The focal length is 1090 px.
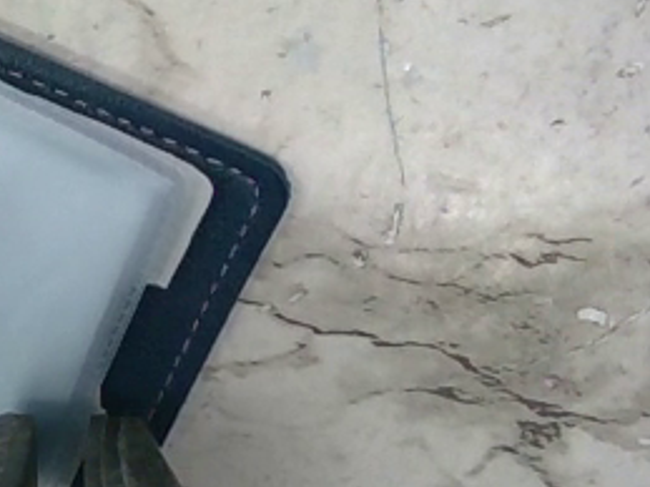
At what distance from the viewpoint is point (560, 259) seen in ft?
0.483

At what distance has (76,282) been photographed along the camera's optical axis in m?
0.141

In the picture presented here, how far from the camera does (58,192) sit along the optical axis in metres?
0.138

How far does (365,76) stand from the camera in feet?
0.453

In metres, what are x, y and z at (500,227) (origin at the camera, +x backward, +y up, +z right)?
(-0.145, 0.002, 0.021)

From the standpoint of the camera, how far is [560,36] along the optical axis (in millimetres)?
138

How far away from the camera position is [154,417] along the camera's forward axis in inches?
5.94

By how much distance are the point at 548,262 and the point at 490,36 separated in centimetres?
3.0

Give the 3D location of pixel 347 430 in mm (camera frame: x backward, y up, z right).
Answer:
(-154, -26, 3)

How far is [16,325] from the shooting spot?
14.3 cm

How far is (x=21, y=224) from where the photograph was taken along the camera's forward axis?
0.139 meters

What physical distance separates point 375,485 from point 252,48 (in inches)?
2.52

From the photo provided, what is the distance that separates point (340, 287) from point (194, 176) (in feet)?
0.080

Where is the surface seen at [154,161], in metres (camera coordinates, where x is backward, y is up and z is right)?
(-0.138, 0.010, -0.022)

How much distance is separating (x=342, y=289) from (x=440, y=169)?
20 mm

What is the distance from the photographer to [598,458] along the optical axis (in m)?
0.157

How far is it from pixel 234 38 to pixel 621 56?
4.6 cm

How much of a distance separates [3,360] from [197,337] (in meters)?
0.027
